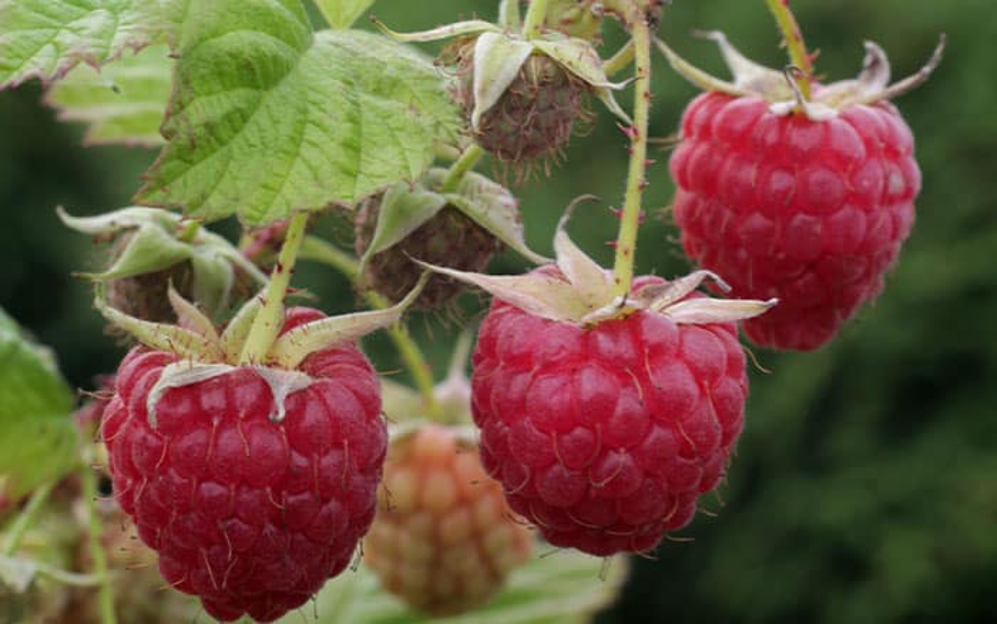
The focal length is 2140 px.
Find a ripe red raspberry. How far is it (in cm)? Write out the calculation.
Position in the image: (606, 420)
Opposite edges: (474, 412), (739, 432)
Size in pixels = sqrt((739 - 474)**2 + (432 - 412)**2) = 266 px
Physical size ~ 1.8 cm
Depth = focal length * physical size / size in pixels = 2140 * 1.8 / 266 = 14.5 cm
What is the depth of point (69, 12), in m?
0.143
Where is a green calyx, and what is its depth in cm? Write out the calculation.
Position in the image: (597, 292)
Opposite edges: (426, 267), (771, 307)
Size in pixels = sqrt((771 - 426)**2 + (307 - 267)**2) = 347 px
Physical size ~ 2.4 cm
Depth = focal length * physical size / size in pixels = 2140 * 2.4 / 347 = 14.8 cm
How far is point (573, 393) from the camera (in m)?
0.145
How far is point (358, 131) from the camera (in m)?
0.146
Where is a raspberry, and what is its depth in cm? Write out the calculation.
Position in the image: (248, 476)
Opposite edges: (114, 482), (379, 468)
Size in pixels = sqrt((379 - 114)**2 + (482 - 468)**2) = 265 px
Physical size ~ 1.8 cm
Depth = focal length * physical size / size in pixels = 2140 * 1.8 / 265 = 14.5 cm
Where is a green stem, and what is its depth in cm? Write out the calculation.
Position in the image: (635, 154)
Opposite edges: (624, 297), (641, 12)
Size in pixels = sqrt((641 - 624)**2 + (297 - 12)**2) = 286 px
Physical size ~ 1.9 cm
Depth = focal length * physical size / size in pixels = 2140 * 1.9 / 286 = 14.2 cm
